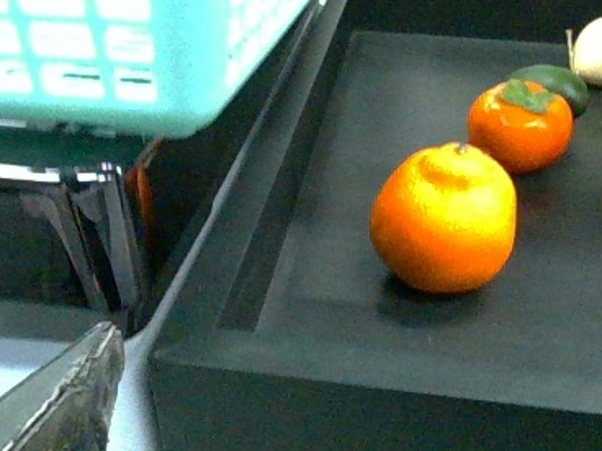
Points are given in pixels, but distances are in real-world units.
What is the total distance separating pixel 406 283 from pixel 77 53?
0.850ft

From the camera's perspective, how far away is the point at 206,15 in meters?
0.211

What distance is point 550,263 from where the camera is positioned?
17.44 inches

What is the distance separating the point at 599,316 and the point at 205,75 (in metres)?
0.299

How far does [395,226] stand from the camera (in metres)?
0.396

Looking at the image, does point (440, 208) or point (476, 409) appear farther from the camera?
point (440, 208)

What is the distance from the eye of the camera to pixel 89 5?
0.209 m

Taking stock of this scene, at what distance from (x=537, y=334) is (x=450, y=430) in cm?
15.6

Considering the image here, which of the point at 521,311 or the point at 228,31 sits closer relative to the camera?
the point at 228,31

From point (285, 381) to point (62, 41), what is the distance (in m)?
0.145

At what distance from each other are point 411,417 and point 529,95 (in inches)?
15.10

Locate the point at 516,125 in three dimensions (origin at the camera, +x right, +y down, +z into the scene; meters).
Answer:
(0.181, -0.085, 0.542)

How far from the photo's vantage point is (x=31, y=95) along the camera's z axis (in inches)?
9.00

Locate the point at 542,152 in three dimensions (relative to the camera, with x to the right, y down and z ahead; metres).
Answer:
(0.205, -0.062, 0.546)

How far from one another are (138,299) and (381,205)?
0.202 meters

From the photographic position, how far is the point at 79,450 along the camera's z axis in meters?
0.087

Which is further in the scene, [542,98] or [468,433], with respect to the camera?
[542,98]

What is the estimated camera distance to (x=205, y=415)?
0.868 feet

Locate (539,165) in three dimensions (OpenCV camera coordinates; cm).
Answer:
(20.8, -5.2, 56.2)

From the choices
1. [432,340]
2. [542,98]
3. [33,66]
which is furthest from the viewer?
[542,98]

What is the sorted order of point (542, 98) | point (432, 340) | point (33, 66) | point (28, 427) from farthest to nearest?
point (542, 98)
point (432, 340)
point (33, 66)
point (28, 427)

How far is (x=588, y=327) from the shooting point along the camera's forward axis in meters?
0.389

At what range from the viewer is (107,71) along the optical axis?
22.0 cm
